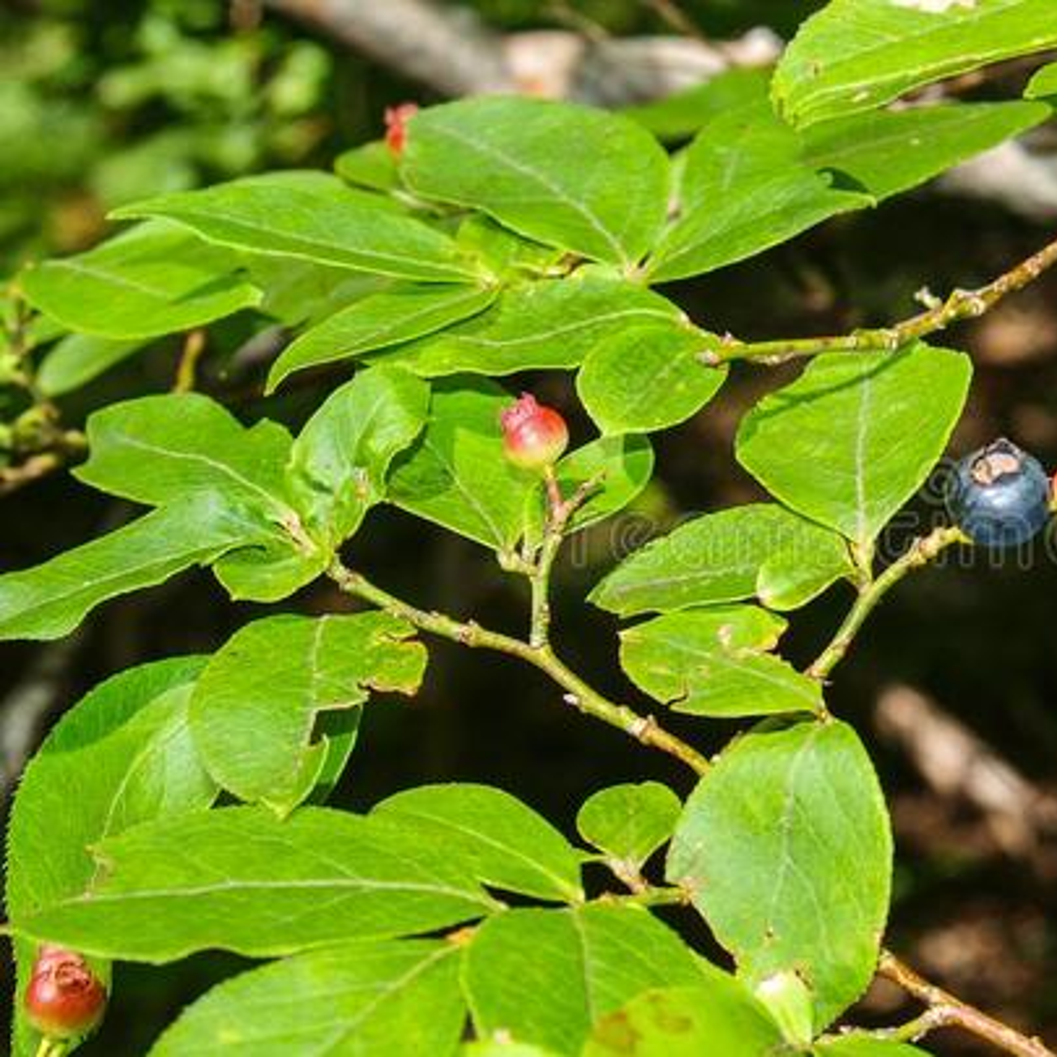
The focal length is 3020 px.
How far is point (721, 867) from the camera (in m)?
0.221
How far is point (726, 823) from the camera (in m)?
0.224
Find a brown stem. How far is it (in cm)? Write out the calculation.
Pixel: (677, 752)
Edges: (332, 559), (1053, 1055)
Size in the image = √((1053 - 332)² + (1055 - 559)²) = 875 px
Physical size ≈ 6.9 cm
Distance = focal length × physical size / size in the image = 3020 × 6.9 / 875 = 23.8 cm
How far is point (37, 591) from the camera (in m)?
0.233
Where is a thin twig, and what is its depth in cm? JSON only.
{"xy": [1037, 262], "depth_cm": 24.6}
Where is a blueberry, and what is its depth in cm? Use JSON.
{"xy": [1000, 494], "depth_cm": 24.6}
